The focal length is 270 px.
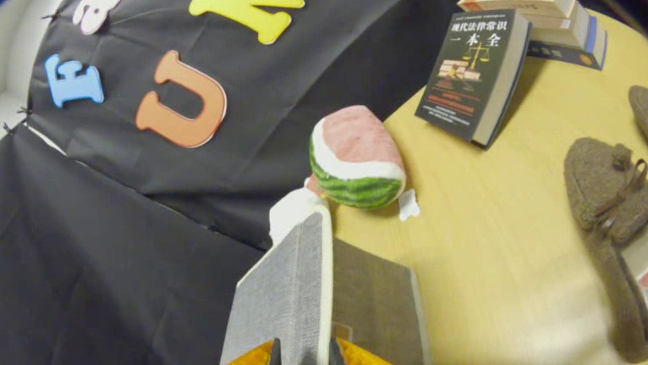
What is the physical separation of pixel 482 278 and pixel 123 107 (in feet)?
3.65

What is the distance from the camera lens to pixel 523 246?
0.23m

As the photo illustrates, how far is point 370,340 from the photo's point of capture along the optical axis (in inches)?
7.31

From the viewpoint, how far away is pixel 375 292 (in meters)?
0.24

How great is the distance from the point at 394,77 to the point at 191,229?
3.010 ft

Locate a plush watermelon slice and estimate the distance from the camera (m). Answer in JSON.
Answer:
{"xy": [356, 157], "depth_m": 0.413}

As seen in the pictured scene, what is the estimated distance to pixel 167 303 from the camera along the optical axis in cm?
75.8

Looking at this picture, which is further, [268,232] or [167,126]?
[268,232]

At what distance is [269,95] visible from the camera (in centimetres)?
72.4

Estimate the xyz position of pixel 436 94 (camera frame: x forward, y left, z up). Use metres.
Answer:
(0.443, -0.204, 0.189)

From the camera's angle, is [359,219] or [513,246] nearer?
[513,246]

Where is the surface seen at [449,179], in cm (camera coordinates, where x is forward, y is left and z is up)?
(39.3, -19.5, 1.0)

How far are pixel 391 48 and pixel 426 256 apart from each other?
1.919 ft

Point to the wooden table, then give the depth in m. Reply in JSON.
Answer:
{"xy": [506, 246], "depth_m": 0.245}

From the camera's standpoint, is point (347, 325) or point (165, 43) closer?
point (347, 325)

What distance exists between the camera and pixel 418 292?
0.988 feet

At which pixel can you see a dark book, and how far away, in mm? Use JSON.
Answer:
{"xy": [476, 73], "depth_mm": 342}

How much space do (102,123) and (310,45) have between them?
2.728 ft

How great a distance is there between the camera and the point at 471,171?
1.188 feet

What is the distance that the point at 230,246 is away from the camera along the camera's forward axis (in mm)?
994
